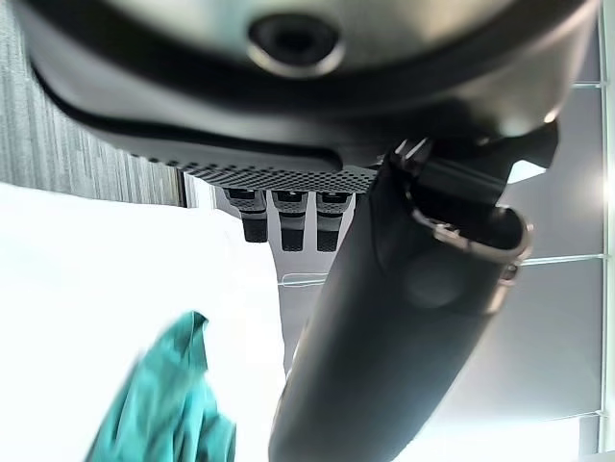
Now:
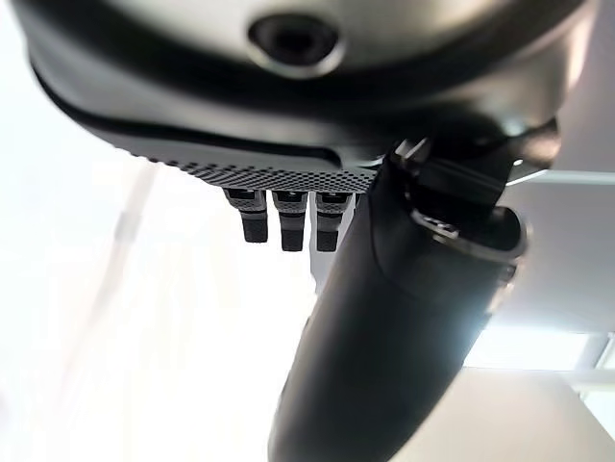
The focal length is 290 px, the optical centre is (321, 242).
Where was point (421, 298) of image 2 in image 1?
on the gripper
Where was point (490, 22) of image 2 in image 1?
on the gripper
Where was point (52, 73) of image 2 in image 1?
on the gripper
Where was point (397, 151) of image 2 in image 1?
on the gripper
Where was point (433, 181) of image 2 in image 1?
on the gripper
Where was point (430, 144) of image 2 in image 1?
on the gripper
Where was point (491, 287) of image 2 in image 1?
on the gripper
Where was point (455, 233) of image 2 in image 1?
on the gripper
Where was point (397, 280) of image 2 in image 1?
on the gripper
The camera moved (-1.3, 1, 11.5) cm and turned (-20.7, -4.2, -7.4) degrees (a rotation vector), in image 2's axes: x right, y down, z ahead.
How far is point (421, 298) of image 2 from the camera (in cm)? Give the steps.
Match in image 1: it moves with the camera, so can't triangulate
Estimated depth ≈ 6.2 cm
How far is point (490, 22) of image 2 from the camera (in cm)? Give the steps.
Match in image 1: it moves with the camera, so can't triangulate
Estimated depth ≈ 4.6 cm
